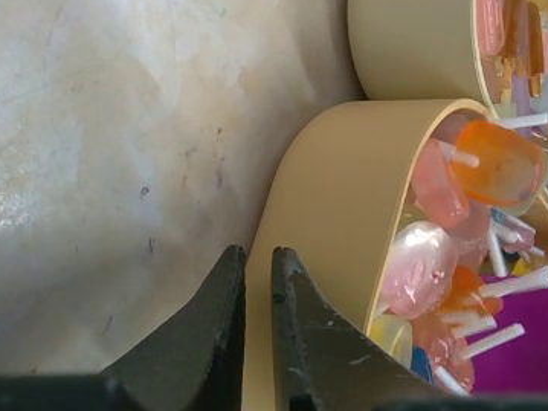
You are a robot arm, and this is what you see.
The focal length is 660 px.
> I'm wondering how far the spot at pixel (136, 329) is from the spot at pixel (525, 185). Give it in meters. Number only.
0.104
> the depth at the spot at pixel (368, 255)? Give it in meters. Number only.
0.144
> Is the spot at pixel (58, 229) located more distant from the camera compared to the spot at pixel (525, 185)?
nope
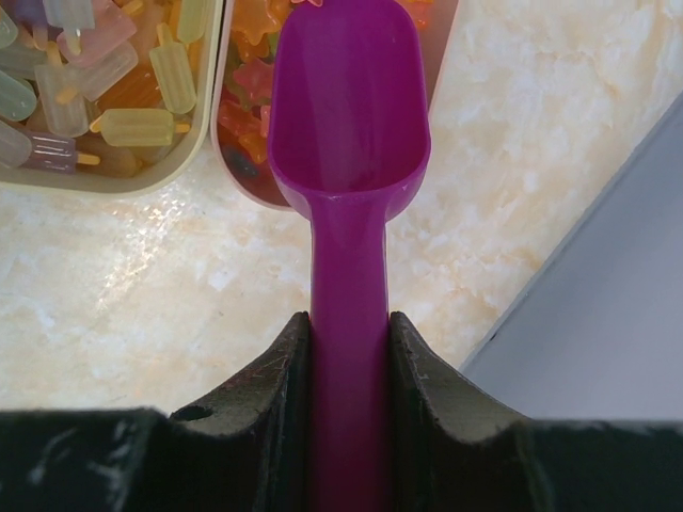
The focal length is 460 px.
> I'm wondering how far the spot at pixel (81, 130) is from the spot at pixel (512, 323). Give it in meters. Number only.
0.327
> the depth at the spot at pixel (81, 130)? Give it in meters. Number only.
0.191
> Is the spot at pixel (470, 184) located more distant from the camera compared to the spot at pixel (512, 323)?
nope
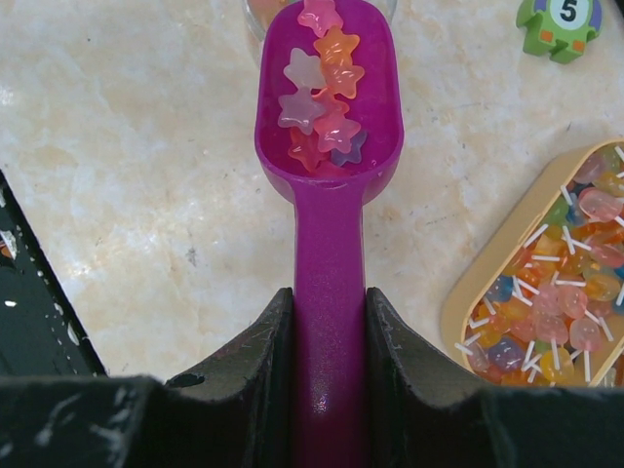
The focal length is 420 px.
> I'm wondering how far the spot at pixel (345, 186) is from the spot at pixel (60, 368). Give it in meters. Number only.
0.231
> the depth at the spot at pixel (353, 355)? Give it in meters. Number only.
0.119
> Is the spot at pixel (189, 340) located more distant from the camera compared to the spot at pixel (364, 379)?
yep
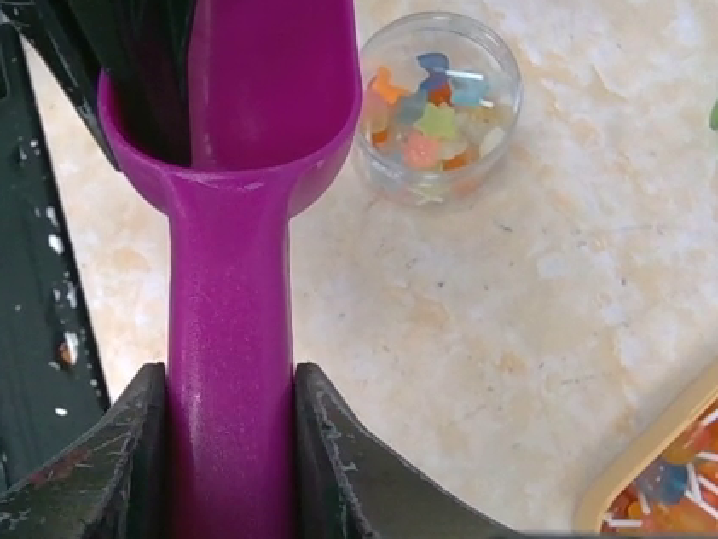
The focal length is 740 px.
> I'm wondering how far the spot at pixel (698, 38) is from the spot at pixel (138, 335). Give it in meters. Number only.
0.343
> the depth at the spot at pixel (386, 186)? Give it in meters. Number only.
0.403
